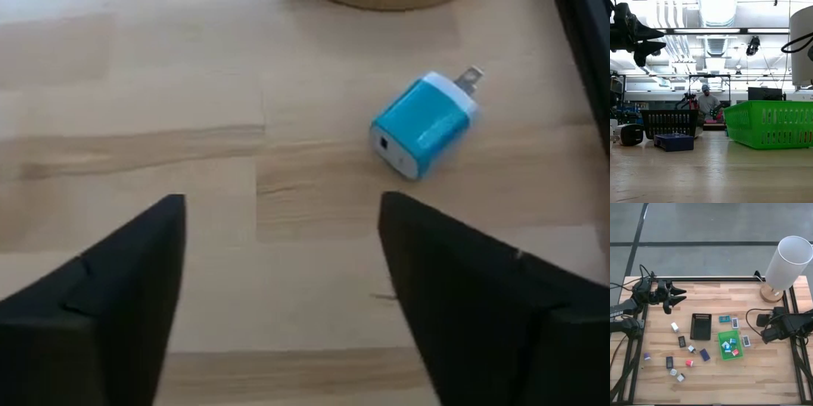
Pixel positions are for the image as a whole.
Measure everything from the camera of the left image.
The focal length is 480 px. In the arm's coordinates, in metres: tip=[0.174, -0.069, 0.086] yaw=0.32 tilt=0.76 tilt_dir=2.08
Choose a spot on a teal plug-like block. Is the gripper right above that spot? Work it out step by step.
Teal plug-like block: pixel (423, 124)
Where the gripper would land: (318, 271)
Error right in the picture ≈ 0.046 m
Error up in the picture ≈ 0.053 m
Picture right, in the arm's axes = (cos(yaw), sin(yaw)) = (cos(0.32), sin(0.32)) = (0.949, 0.315)
Picture up, in the arm's axes = (-sin(yaw), cos(yaw)) = (-0.315, 0.949)
Move = error right × picture right + error up × picture up = 0.046 × (0.949, 0.315) + 0.053 × (-0.315, 0.949) = (0.027, 0.065) m
Target = tip + move = (0.174, -0.069) + (0.027, 0.065) = (0.201, -0.004) m
Length of the move = √(0.027² + 0.065²) = 0.070 m
Lined up (within 0.02 m)? 0.070 ≥ 0.02, so no
